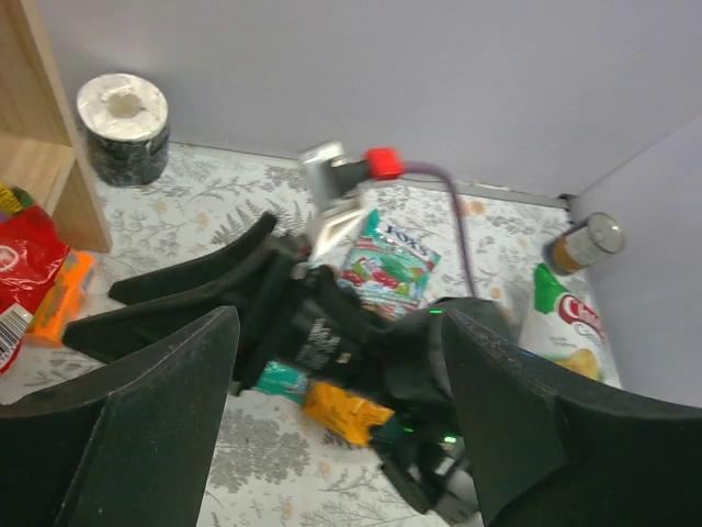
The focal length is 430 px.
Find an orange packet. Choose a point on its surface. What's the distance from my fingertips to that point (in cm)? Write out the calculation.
Where the fingertips would meet: pixel (338, 319), depth ≈ 14.9 cm
Orange packet: pixel (59, 307), depth ≈ 45.9 cm
Forward = object depth − fingertip depth = 45.9 − 14.9 = 31.0 cm
Right of the fingertips ≈ -30.3 cm
Down from the fingertips ≈ 2.6 cm
Total distance = √(forward² + right² + down²) = √(31.0² + (-30.3)² + 2.6²) = 43.4 cm
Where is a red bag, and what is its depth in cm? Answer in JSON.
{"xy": [33, 251], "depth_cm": 26.6}
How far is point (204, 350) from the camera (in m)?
0.12
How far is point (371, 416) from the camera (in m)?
0.51
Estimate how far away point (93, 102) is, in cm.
49.4
